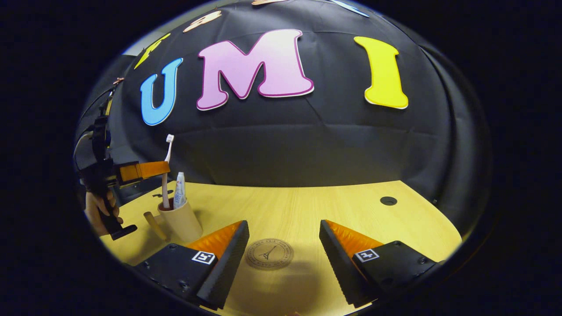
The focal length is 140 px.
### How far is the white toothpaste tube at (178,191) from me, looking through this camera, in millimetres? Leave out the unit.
223

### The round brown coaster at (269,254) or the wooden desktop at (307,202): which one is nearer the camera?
round brown coaster

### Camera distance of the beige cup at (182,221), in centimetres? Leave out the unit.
20.1

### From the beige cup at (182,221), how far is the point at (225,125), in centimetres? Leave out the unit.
33.5

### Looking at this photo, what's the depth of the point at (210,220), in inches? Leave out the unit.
12.1

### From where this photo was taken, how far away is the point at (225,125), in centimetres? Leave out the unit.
40.8

